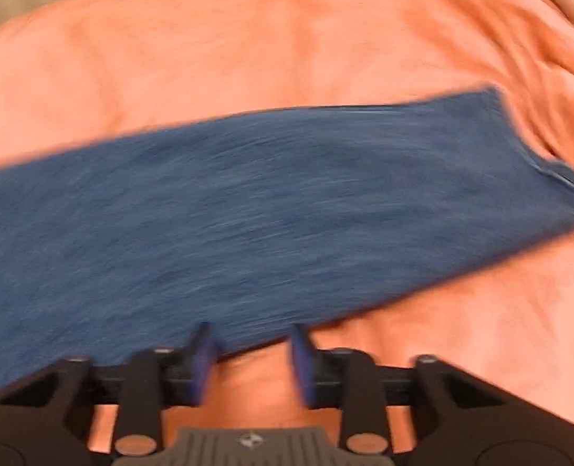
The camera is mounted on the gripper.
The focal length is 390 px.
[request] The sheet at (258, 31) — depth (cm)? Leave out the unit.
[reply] 42
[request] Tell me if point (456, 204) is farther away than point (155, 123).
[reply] no
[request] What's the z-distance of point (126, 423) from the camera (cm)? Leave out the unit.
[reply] 6
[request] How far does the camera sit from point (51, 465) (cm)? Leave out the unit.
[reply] 4
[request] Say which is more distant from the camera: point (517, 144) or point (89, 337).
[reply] point (517, 144)
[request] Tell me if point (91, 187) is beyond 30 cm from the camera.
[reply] no
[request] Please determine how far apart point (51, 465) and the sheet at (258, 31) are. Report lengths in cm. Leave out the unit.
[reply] 47
